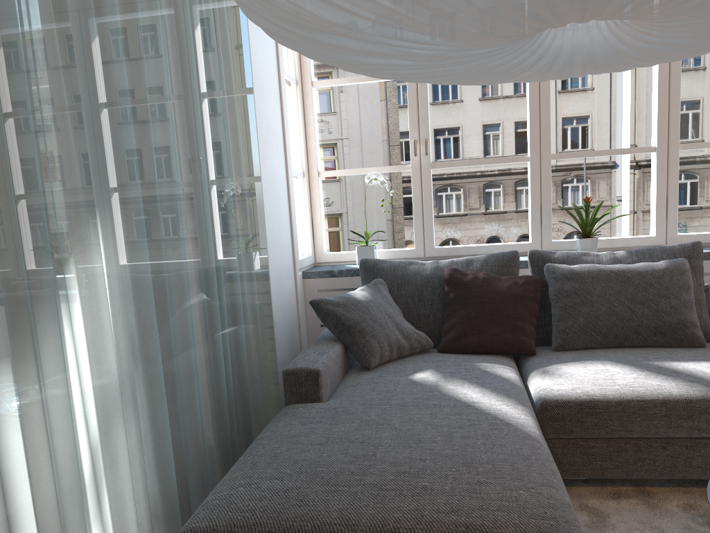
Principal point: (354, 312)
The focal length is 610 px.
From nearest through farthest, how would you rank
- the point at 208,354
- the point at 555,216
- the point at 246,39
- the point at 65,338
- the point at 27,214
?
the point at 27,214 < the point at 65,338 < the point at 208,354 < the point at 246,39 < the point at 555,216

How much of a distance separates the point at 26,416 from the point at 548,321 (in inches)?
93.4

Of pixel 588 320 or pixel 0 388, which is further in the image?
pixel 588 320

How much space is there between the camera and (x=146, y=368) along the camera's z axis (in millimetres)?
1757

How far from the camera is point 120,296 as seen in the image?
5.36ft

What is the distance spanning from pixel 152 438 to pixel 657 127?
313 cm

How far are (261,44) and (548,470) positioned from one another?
2.35m

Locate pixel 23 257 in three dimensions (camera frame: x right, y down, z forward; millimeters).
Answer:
(-689, -115, 1273)

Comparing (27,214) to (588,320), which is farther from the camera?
(588,320)

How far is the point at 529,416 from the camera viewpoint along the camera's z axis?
81.2 inches

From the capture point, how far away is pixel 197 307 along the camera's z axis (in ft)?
6.93

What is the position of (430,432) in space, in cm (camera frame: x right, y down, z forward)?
(24, 37, 191)

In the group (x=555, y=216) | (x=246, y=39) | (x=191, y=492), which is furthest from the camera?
(x=555, y=216)

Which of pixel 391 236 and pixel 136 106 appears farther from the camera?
pixel 391 236

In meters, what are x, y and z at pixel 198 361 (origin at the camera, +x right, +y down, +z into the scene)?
(-0.54, 0.17, 2.11)

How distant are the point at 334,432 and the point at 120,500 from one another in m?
0.67

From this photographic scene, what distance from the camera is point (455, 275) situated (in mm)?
3030

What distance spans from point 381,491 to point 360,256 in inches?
84.8

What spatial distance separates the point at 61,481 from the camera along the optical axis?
1367 millimetres

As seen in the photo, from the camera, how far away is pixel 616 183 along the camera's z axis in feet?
169

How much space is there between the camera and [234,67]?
2557mm

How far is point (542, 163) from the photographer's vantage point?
3544mm

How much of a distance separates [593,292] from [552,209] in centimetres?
5501
